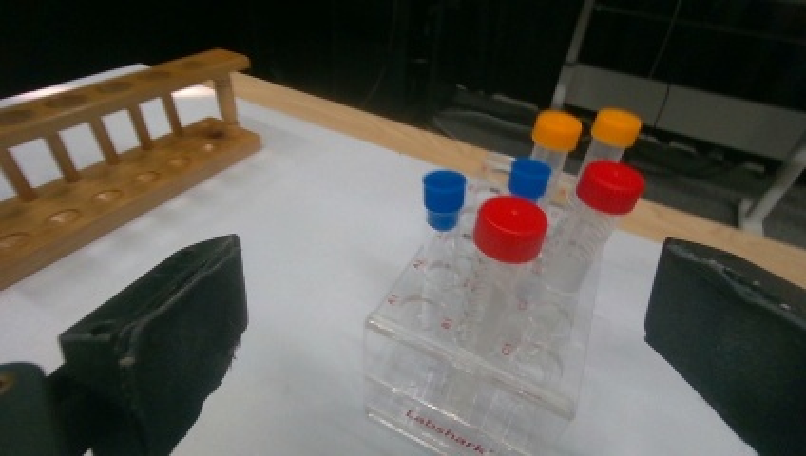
From the viewpoint of this photo, the wooden rack is 0.28m away.
The estimated width of the red cap at pixel x=510, y=223 is 0.02m.
Of the blue cap at pixel x=529, y=173 and the red cap at pixel x=510, y=223, nearest the camera position is the red cap.
